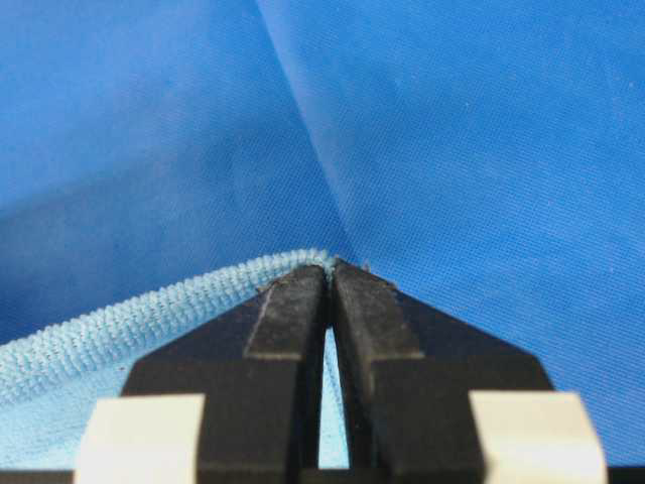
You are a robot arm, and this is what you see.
what depth is point column 423, row 144 at
Answer:
~24.6 centimetres
Give me the range from the camera to point column 253, row 167.
Answer:
~24.1 centimetres
What distance separates point column 279, row 25 from the camera?
Answer:
~25.0 centimetres
Give me the depth of point column 219, row 129.
Answer:
~24.2 centimetres
Tell me the distance from the camera to point column 500, row 316.
Answer:
~23.7 centimetres
does point column 293, row 239 exceed 40 centimetres in distance from the camera
(Y/N)
Answer:
N
